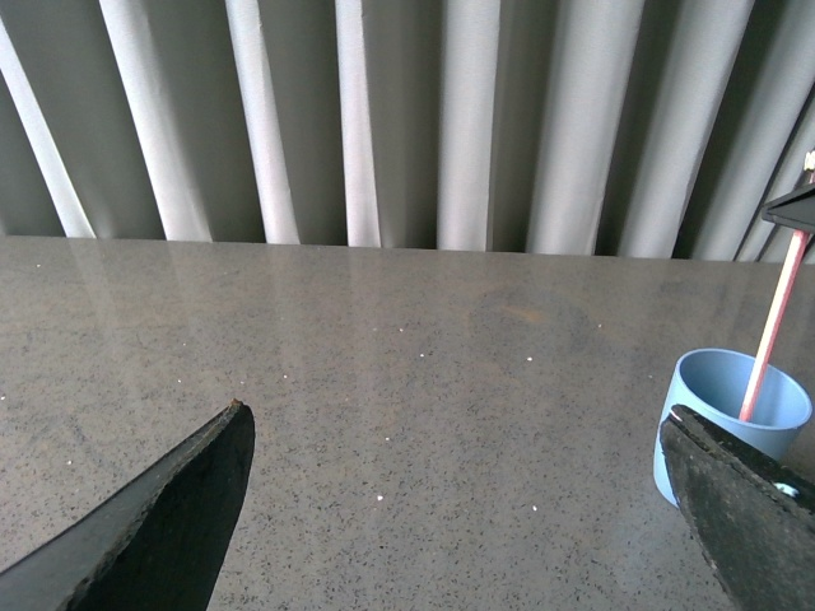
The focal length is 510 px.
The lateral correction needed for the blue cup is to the right.
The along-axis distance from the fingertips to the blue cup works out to 21 centimetres.
